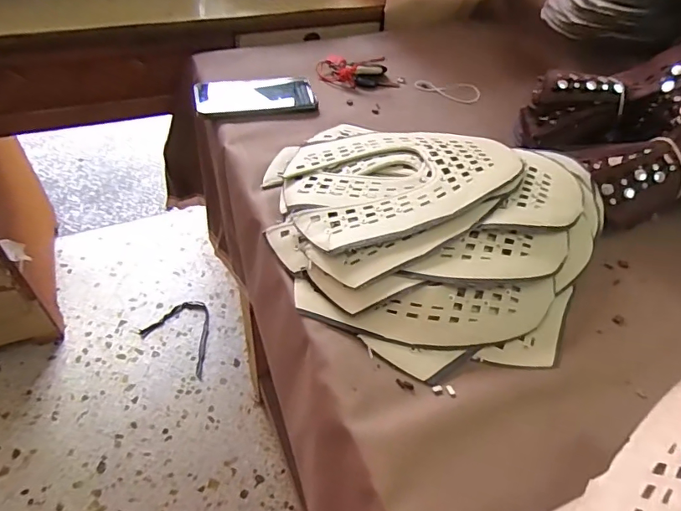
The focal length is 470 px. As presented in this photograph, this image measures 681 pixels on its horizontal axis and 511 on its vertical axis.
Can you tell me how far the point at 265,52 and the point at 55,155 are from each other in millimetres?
1039

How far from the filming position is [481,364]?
0.422 meters

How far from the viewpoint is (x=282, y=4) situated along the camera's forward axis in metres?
0.851

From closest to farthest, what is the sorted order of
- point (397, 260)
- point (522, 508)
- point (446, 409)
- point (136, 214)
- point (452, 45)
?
point (522, 508) < point (446, 409) < point (397, 260) < point (452, 45) < point (136, 214)

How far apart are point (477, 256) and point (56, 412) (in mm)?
1015

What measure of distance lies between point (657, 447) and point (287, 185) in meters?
0.404

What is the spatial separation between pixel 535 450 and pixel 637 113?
0.475m

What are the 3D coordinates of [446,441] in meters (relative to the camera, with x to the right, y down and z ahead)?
(0.084, 0.147, 0.376)

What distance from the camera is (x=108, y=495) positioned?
3.108ft

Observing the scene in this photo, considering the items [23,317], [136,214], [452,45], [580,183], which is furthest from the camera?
[136,214]

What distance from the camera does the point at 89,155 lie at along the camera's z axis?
152.1 centimetres

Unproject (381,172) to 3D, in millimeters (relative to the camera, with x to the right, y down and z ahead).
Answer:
(46, -93, 536)

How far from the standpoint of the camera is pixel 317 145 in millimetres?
584

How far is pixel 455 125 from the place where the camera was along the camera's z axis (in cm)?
66.6

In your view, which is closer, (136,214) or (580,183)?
(580,183)

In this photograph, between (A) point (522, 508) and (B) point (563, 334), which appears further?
(B) point (563, 334)

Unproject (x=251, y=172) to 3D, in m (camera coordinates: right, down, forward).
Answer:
(-0.106, -0.100, 0.567)

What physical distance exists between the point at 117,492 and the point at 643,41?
1.216m

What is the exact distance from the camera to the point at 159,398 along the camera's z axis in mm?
1080

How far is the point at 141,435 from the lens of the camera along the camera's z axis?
3.334 ft

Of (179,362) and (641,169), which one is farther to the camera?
(179,362)

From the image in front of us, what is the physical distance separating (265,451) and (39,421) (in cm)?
49.2

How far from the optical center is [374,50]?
2.710 feet
